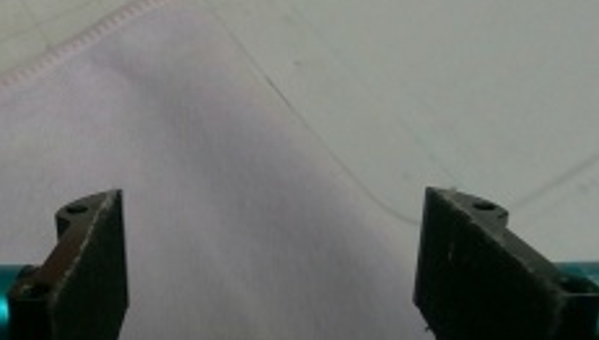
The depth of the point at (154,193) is 16.4 cm.
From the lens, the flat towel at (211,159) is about 17.1 cm away.
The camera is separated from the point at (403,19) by 20.5 cm.
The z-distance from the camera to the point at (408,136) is 18.1 cm.
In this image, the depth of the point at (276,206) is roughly 16.4 cm.
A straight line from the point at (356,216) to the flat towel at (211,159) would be 4.6 cm long.
